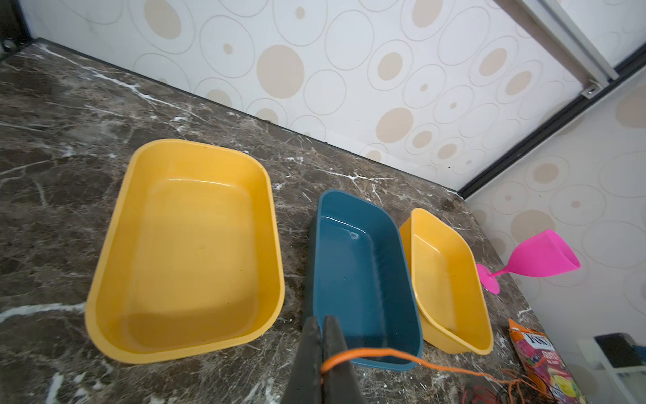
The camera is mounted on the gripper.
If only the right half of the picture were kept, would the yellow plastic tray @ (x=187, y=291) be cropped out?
Yes
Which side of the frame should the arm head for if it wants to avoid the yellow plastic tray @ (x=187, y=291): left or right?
Right
